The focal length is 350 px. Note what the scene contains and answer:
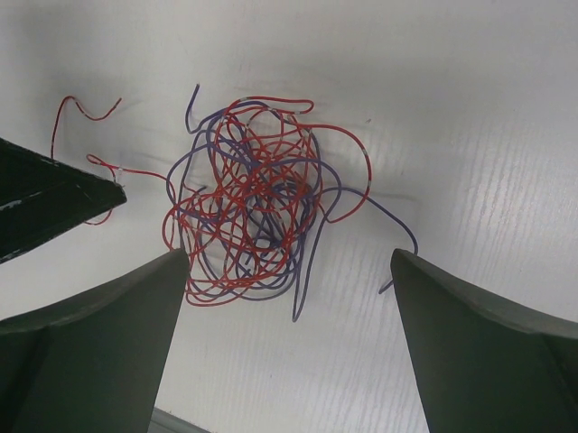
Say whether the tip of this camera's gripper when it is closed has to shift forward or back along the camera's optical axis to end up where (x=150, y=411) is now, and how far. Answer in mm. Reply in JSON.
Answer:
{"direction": "back", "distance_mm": 36}

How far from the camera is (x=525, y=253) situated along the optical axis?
18.9cm

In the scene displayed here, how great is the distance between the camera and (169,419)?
29.7cm

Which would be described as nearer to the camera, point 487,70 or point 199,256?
point 487,70

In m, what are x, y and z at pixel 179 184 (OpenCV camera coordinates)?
(-0.079, -0.026, 0.252)

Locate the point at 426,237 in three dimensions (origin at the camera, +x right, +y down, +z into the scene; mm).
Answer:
(79, 10, 204)

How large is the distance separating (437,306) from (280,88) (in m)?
0.164

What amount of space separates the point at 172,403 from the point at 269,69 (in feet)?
0.891

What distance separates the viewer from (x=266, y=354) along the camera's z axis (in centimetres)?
25.4

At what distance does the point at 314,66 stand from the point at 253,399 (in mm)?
237

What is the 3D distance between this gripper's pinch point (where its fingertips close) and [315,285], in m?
0.088

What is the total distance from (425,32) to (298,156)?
0.097 m

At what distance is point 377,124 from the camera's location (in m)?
0.203

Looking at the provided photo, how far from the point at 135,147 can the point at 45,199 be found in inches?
3.40

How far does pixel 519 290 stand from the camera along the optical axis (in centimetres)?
19.3

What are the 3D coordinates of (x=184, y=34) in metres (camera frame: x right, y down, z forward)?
(-0.070, -0.124, 0.232)

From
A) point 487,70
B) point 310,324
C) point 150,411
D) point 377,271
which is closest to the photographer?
point 150,411

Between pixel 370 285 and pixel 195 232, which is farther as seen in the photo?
pixel 195 232

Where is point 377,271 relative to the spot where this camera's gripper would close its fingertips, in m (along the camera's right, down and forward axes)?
(0.055, 0.013, 0.068)

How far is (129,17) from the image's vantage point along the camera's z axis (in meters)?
0.243

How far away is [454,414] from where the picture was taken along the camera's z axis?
9.4 cm

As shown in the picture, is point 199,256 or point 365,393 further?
point 199,256

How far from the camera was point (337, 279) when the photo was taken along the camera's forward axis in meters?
0.226

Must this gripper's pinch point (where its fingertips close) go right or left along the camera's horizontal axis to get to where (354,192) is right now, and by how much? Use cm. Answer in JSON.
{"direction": "right", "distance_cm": 4.0}

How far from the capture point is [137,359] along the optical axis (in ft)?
0.339

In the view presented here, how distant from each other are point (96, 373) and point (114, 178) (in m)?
0.221

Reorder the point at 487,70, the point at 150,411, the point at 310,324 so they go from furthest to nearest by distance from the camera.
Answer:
the point at 310,324 > the point at 487,70 > the point at 150,411
